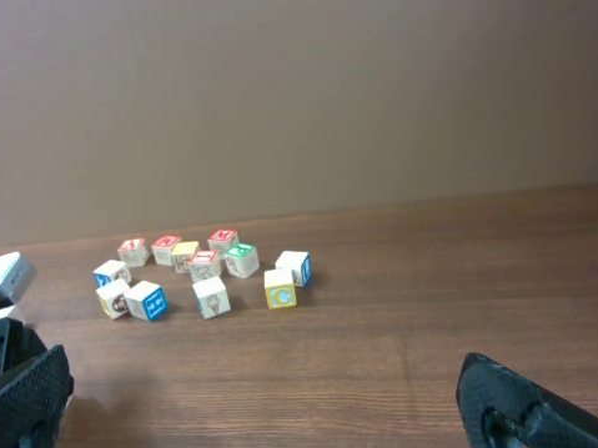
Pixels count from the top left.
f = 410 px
Counting only the direction the gripper points, the yellow-faced cube located at x=280, y=286 is ahead of the jaw tips by 283 millimeters.
For the fingertips to be even with the picture cube located at x=210, y=288, the arm must advance 292 millimeters.
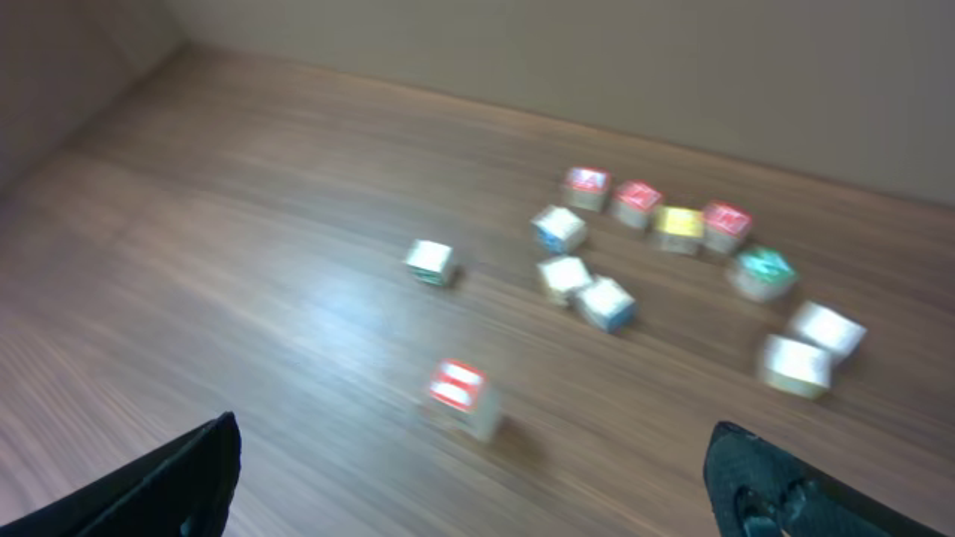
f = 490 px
Counting only the direction the gripper points, the red-lettered cube located at x=588, y=179 is ahead of the jaw tips by 415 millimeters.
For the fingertips to be even with the blue-marked cube located at x=605, y=303, the arm must advance 295 millimeters.
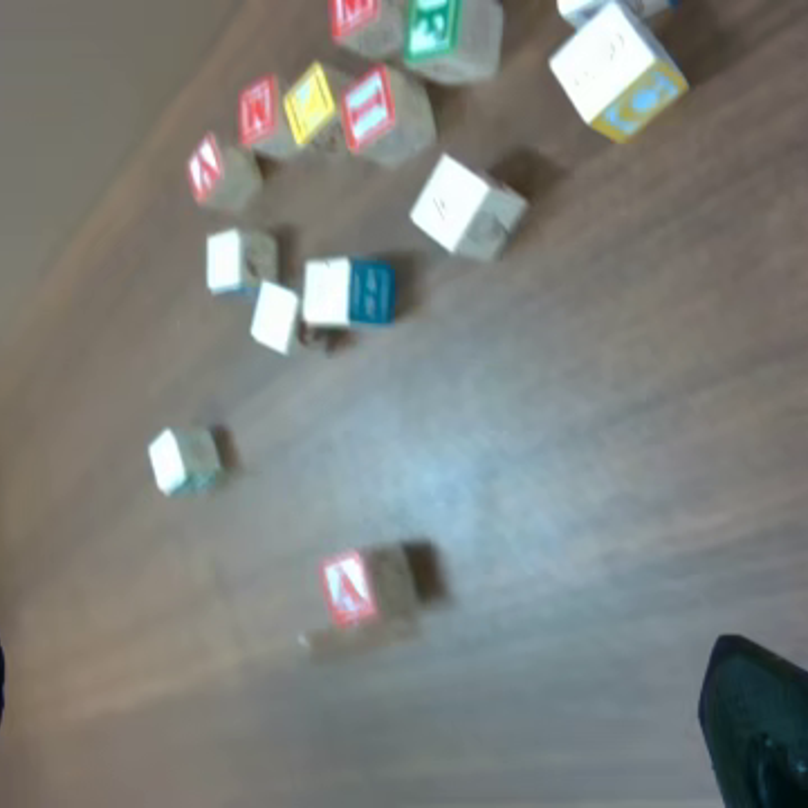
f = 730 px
Counting only the direction the gripper points, the yellow-faced cube located at x=616, y=70 is ahead of the jaw tips by 202 millimeters.
For the fingertips to be even with the picture cube located at x=465, y=212, the arm must advance 229 millimeters.
